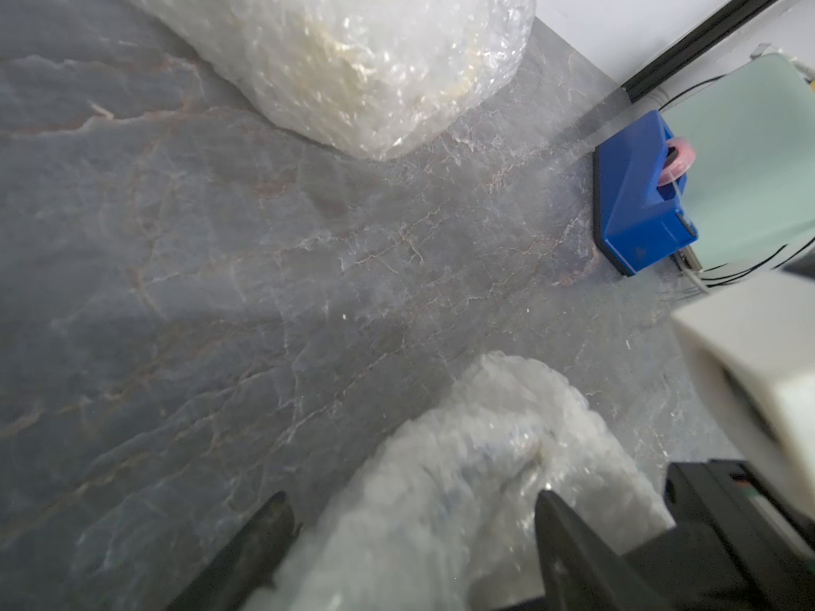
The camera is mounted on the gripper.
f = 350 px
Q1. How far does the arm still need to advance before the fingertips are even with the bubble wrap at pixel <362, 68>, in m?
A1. Something like 0.061 metres.

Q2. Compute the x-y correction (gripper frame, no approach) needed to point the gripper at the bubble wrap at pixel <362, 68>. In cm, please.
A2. Shift 1.5 centimetres to the left and 10.0 centimetres up.

